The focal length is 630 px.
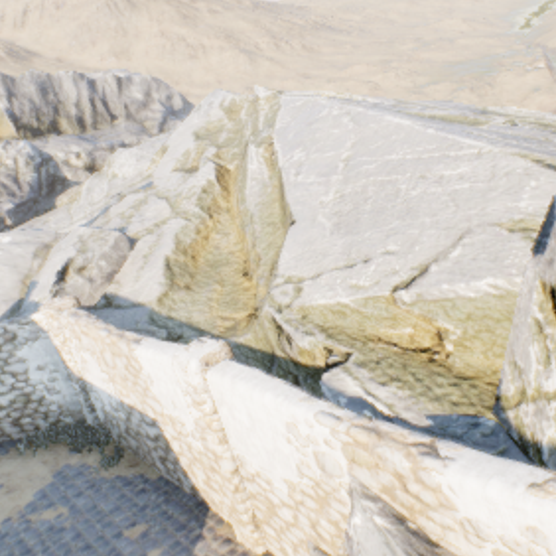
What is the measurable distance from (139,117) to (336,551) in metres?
36.6

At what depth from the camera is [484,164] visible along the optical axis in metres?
10.5

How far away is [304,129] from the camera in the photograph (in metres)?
16.3

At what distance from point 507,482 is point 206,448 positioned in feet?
17.7

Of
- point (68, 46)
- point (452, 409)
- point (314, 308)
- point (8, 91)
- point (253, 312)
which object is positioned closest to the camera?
point (452, 409)

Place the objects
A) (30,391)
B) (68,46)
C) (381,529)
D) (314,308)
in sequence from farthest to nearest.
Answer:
1. (68,46)
2. (30,391)
3. (314,308)
4. (381,529)

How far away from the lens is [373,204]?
11.9 m

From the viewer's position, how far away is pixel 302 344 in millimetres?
10461

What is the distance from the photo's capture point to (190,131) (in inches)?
934

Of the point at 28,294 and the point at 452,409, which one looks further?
the point at 28,294

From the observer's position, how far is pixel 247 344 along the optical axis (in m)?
12.5

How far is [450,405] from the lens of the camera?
8062 millimetres

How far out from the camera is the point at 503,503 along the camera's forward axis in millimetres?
5125

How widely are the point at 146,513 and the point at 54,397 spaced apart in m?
5.05

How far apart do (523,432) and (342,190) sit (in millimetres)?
6950

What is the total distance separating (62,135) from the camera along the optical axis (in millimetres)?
35253

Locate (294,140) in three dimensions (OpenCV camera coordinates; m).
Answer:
(0.46, -3.61, 16.15)

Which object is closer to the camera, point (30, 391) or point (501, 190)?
point (501, 190)

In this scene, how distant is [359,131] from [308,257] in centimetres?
399

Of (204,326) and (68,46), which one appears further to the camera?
(68,46)

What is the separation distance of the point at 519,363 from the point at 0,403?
13.0 m

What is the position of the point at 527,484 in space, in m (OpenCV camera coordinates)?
(1.98, 1.61, 5.07)

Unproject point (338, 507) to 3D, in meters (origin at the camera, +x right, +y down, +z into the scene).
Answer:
(0.71, 2.59, 7.44)
